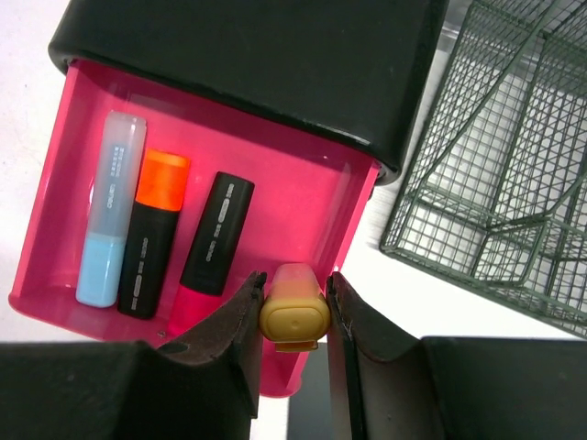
- what depth is the point at <513, 262> at
In cm, please.
- About 35.8 cm.
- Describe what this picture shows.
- A black gripper holds a yellow-ended object over a pink drawer with highlighters in it, next to a dark green wire basket on a white surface.
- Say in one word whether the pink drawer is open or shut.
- Open
- Depth reading at the yellow highlighter near <293, 311>? In cm, please.
- I'd say 10.9 cm.
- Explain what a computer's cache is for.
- A cache keeps recently or often used data close at hand so that it can be fetched faster.
- Please report the distance between the lens and the pink drawer near <307, 196>. In cm, please.
- Its depth is about 21.9 cm.
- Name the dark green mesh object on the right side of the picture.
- A wire basket
